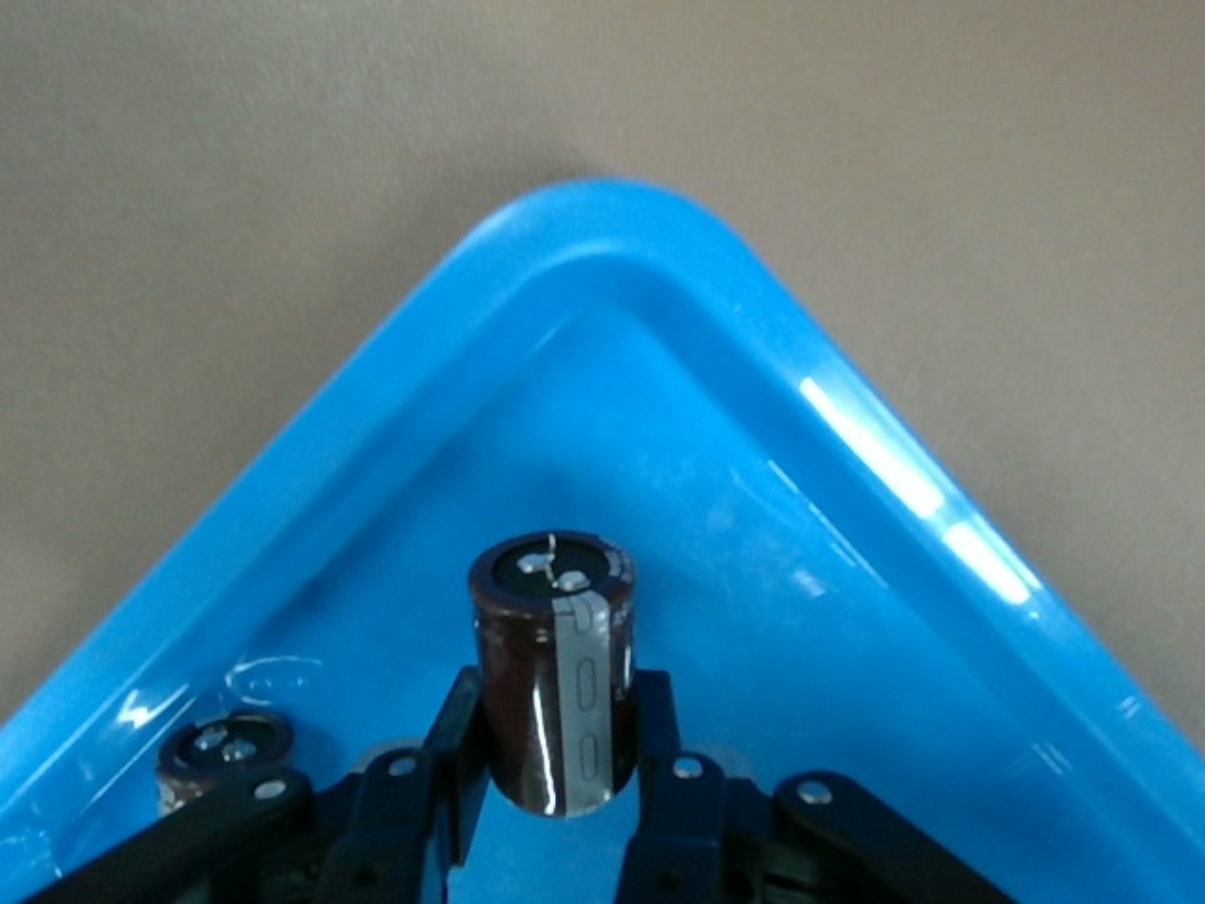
I'm about to grab the capacitor at (x=554, y=622). How wide is it? Answer in a sentence.
I'd estimate 2.7 cm.
I'd like the real length of the capacitor at (x=554, y=622), please. Tell me briefly.
Somewhere around 5.2 cm.
